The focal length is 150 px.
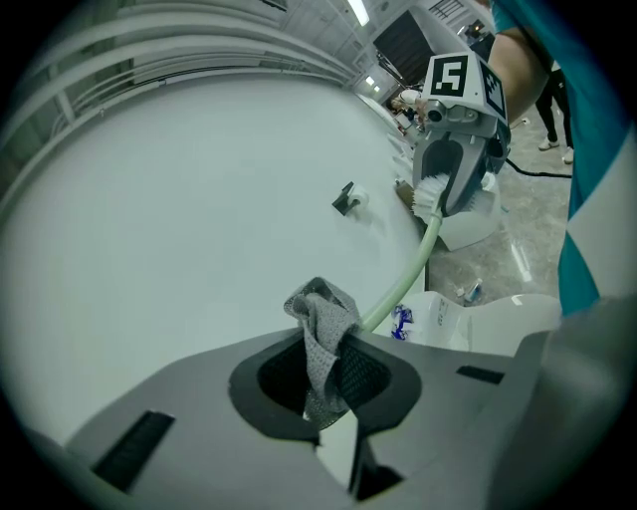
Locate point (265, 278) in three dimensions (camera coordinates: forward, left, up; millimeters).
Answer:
(496, 183, -89)

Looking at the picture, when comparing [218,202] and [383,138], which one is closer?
[218,202]

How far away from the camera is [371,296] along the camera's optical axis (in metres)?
0.735

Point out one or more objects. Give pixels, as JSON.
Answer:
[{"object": "grey cloth", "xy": [324, 340]}, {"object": "pale green handle", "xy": [402, 284]}]

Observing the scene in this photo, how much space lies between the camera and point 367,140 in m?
1.596

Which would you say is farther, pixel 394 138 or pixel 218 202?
pixel 394 138

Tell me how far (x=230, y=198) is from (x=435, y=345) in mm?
938

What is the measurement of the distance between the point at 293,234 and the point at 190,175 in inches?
19.09

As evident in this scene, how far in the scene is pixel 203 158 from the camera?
0.491m

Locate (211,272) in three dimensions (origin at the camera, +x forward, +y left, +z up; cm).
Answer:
(41.0, 33.3, -6.2)

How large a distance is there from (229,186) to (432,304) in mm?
924

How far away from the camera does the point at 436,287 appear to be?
1.075m

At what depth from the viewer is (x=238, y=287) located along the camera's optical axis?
17.34 inches

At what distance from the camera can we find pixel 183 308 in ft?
1.098

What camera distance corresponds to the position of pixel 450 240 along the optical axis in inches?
41.85

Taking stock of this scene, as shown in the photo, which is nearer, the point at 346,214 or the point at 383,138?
the point at 346,214

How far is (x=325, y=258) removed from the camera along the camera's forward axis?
0.658 metres

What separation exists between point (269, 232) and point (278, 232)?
0.118 feet
